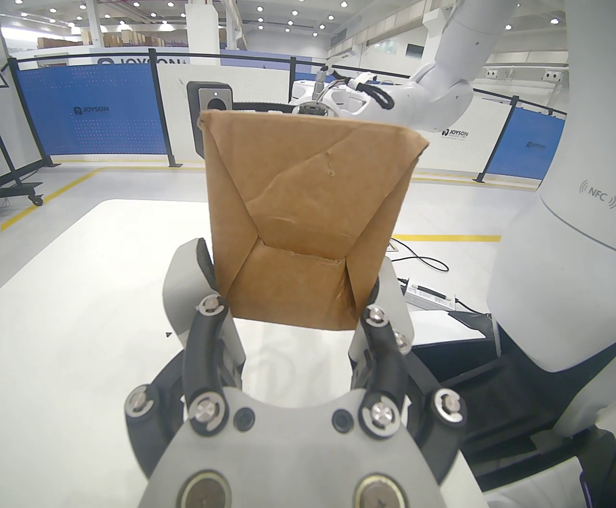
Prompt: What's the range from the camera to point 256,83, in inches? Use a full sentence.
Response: Seen from the camera, point 256,83 lies at a depth of 93.7 inches.

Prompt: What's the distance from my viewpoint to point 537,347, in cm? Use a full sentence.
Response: The range from the camera to point 537,347 is 27.9 centimeters.

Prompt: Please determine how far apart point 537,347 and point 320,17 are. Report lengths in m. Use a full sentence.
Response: Measured in 3D, the distance from point 537,347 to point 320,17 is 7.237 meters.

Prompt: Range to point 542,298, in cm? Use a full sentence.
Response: Along the camera's viewing axis, point 542,298 is 25.8 centimeters out.

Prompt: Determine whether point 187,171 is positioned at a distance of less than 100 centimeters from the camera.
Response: Nope.

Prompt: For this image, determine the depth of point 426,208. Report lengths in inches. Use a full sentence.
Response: Point 426,208 sits 90.5 inches from the camera.

